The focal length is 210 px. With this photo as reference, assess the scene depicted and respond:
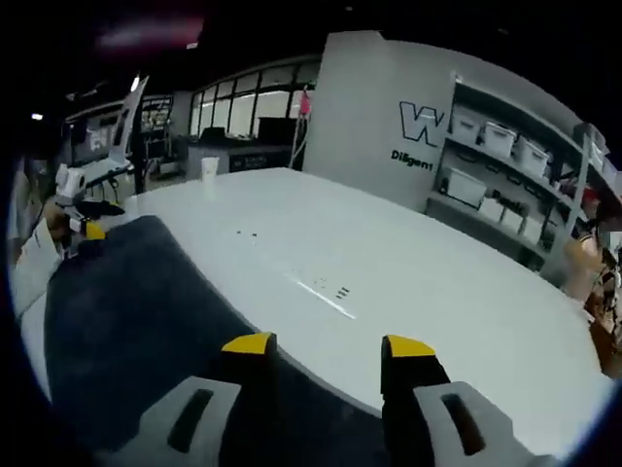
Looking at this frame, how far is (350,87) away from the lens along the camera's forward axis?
2.063m

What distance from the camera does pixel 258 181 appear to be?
0.723 meters

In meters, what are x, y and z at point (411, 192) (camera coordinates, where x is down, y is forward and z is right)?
(-0.589, 2.203, 1.052)

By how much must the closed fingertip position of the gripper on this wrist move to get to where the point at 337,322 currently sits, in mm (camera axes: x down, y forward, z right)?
(42, 109, 8)

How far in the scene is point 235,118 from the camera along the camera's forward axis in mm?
3980

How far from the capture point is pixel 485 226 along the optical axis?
1.685m

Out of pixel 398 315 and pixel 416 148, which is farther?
pixel 416 148

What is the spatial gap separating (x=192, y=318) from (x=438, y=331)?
1.038 ft

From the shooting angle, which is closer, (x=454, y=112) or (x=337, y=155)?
(x=454, y=112)

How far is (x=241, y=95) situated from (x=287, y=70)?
4.811ft

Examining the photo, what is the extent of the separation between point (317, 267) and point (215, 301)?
0.167m

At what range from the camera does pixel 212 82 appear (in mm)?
3926

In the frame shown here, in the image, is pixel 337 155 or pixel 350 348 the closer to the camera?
pixel 350 348

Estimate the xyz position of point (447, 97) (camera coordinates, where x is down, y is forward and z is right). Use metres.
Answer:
(-1.621, 1.549, 1.408)

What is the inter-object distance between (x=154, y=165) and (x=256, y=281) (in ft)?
15.874

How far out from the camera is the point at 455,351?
0.669 ft

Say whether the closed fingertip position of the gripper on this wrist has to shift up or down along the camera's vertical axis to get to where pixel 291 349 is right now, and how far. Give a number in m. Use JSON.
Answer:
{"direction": "down", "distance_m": 0.057}

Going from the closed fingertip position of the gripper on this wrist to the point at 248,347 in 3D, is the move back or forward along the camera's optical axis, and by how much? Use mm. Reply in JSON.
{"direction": "back", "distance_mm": 46}

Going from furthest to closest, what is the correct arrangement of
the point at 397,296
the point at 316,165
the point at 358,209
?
the point at 316,165, the point at 358,209, the point at 397,296

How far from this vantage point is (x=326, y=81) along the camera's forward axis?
6.878 feet

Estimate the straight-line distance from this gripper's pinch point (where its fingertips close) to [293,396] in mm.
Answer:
90

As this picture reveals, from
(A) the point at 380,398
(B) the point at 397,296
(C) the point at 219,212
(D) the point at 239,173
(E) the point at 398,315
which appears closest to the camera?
(A) the point at 380,398

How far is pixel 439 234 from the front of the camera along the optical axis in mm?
567

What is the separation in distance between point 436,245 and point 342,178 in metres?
2.307

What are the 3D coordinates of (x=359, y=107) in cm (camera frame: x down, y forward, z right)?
(-169.8, 215.7, 46.8)

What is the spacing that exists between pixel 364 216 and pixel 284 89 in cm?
390.7

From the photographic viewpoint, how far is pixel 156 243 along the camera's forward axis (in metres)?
0.283
